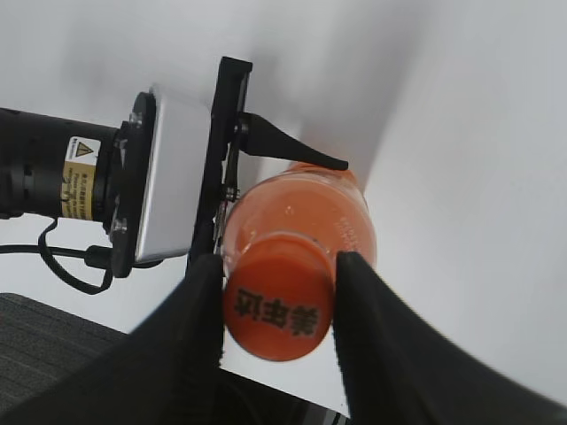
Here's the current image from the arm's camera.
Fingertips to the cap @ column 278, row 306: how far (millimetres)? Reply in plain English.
From the fingertips, the distance to the cap @ column 278, row 306 comes to 11 millimetres.
